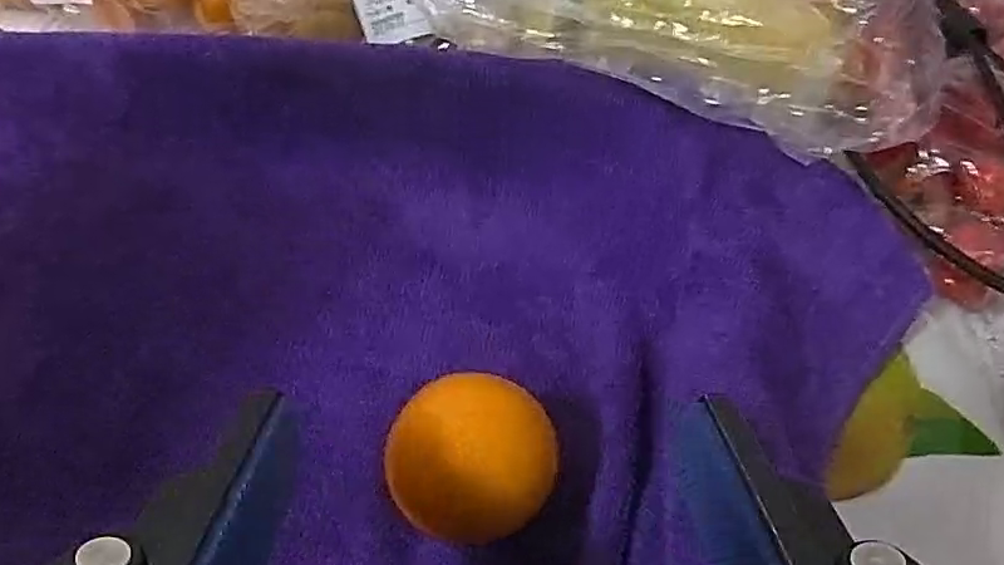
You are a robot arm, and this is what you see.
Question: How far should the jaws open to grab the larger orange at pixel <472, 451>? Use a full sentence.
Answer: The span of the larger orange at pixel <472, 451> from edge to edge is 0.034 m.

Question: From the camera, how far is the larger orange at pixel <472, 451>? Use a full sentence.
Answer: In camera coordinates, the larger orange at pixel <472, 451> has a depth of 0.139 m.

